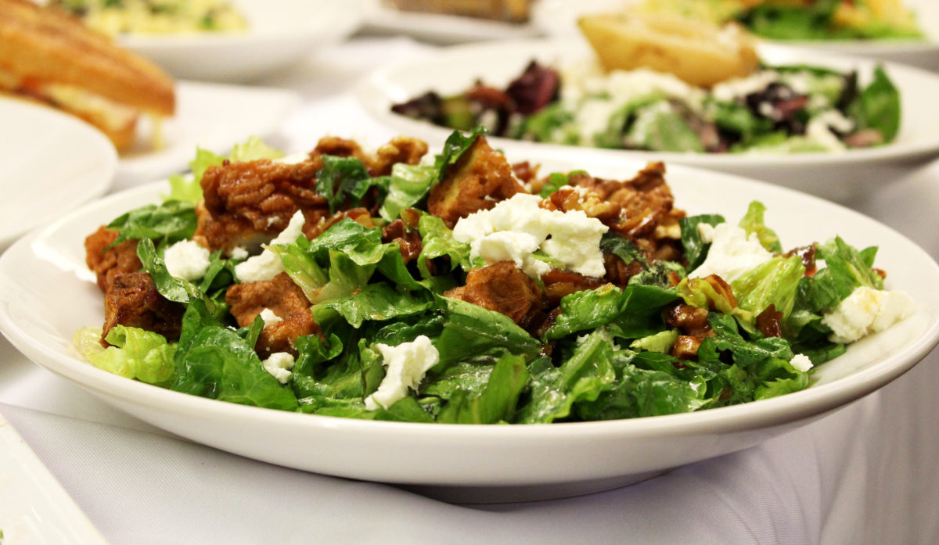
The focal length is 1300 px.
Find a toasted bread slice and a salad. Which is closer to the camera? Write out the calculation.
Toasted bread slice: pixel (670, 46), depth ≈ 63.9 cm
Salad: pixel (463, 292), depth ≈ 35.3 cm
Comparison: 35.3 < 63.9
Closer: salad
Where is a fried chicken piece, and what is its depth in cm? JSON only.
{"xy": [255, 202], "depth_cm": 38.9}
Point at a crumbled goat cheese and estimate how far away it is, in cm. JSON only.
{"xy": [534, 234], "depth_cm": 36.0}
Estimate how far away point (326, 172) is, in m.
0.400
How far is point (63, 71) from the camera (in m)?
0.627
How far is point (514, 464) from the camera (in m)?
0.302
